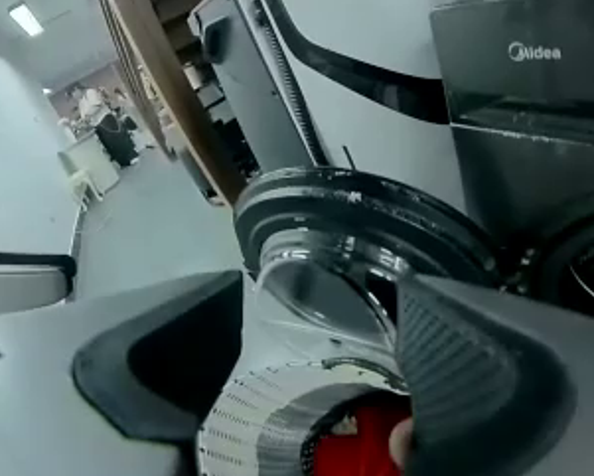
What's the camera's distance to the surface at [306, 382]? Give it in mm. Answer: 580
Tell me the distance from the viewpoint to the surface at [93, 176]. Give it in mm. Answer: 3469
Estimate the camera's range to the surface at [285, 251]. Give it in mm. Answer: 445
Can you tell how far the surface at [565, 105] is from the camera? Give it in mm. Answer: 177
